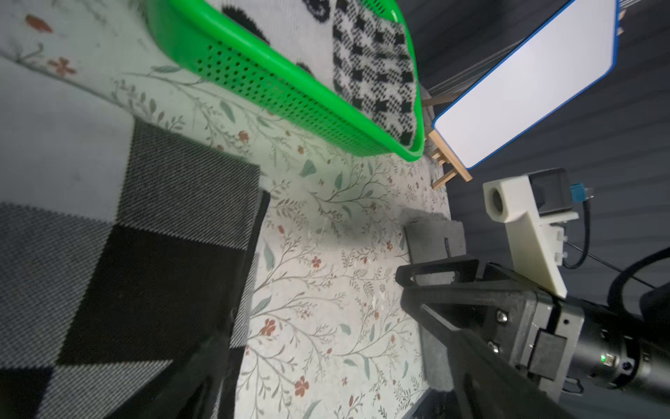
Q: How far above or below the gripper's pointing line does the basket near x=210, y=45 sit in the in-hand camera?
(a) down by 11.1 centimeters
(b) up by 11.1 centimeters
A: (b)
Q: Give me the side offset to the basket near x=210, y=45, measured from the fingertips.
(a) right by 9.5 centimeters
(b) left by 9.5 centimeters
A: (b)
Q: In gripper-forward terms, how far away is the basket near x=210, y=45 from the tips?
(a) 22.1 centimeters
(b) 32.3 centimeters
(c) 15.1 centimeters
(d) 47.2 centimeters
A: (c)
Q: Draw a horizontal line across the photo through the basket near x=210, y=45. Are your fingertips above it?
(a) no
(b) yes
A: (a)
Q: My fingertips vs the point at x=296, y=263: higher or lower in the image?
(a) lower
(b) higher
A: (a)
